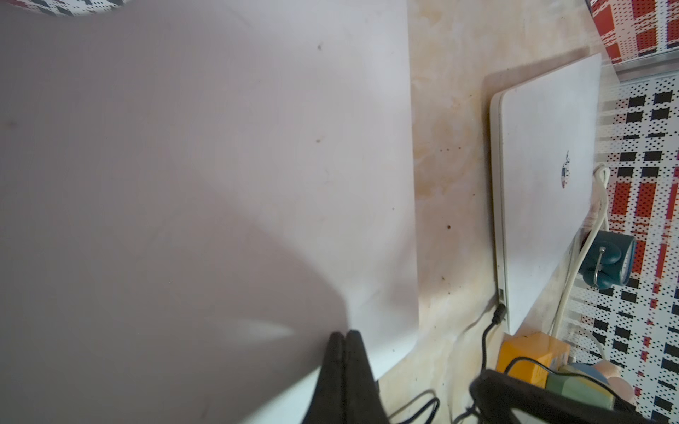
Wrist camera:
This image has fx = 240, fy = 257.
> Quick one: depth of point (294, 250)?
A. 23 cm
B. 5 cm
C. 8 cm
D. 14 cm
C
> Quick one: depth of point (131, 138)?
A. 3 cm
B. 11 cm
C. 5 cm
C
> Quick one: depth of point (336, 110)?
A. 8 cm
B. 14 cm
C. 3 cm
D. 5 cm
A
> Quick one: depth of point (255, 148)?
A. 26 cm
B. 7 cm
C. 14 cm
B
